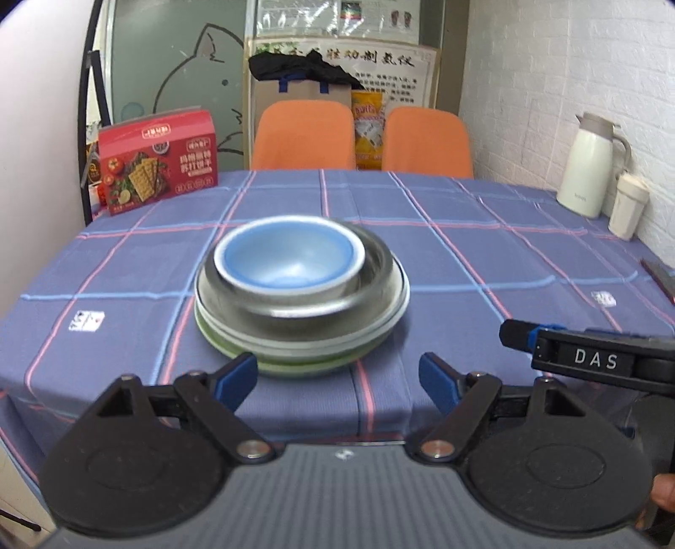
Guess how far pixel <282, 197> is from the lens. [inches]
19.7 in

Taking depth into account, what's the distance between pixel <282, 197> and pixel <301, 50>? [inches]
45.5 in

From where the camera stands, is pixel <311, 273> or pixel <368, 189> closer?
pixel <311, 273>

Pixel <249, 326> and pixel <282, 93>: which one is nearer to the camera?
pixel <249, 326>

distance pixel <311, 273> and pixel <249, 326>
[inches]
3.5 in

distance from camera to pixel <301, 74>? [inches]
42.8 in

